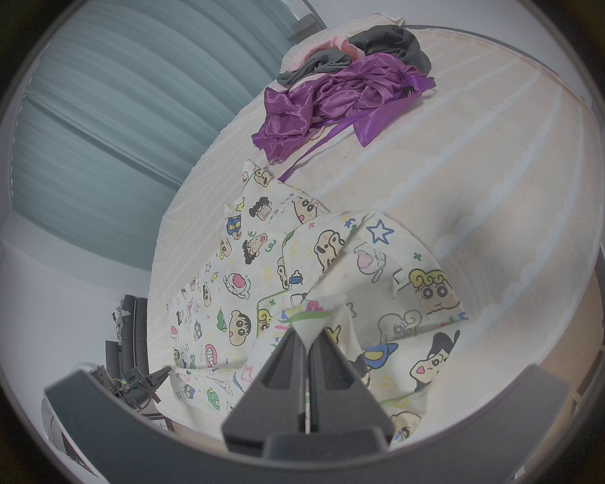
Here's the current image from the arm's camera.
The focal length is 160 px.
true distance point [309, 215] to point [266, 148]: 20 cm
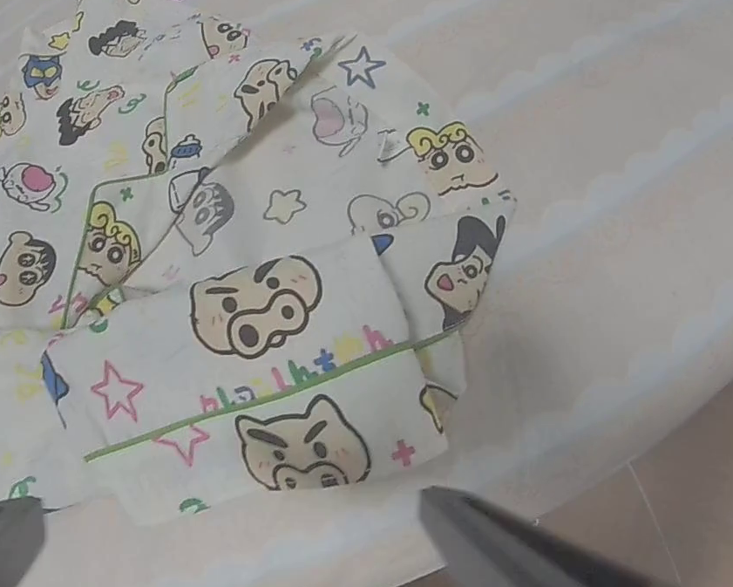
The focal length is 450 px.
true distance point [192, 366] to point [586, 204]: 20 cm
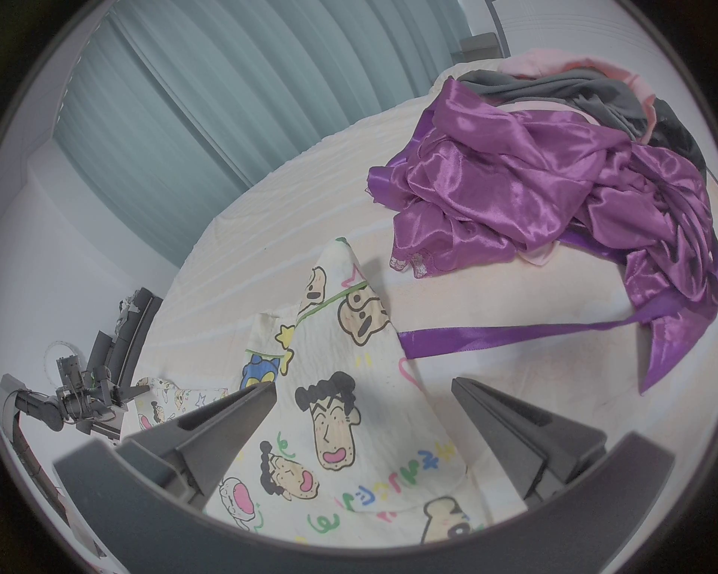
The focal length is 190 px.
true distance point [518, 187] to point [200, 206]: 195 cm
